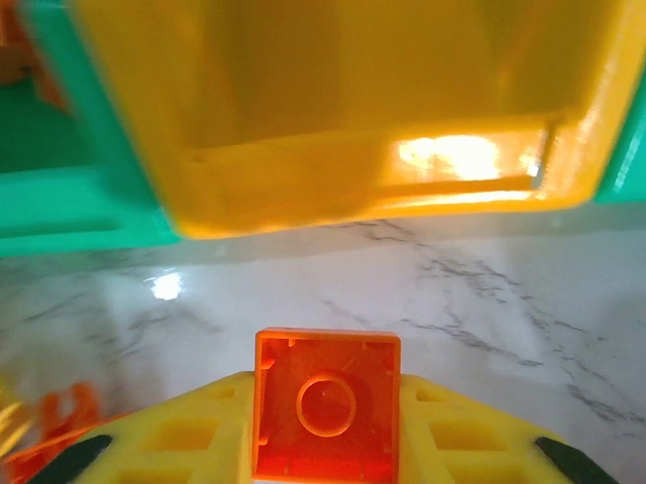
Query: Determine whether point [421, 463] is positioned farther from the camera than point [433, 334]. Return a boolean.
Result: false
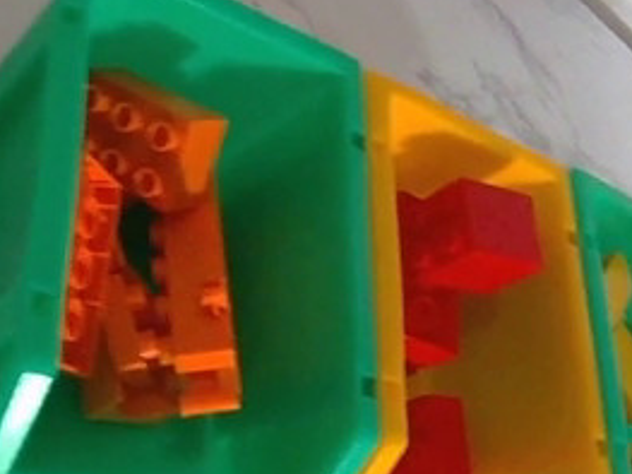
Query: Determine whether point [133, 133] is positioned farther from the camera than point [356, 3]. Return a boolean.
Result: false
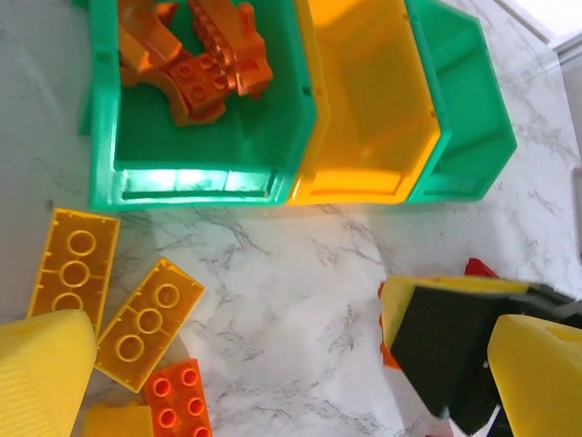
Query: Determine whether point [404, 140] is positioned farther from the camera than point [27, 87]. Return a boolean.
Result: true
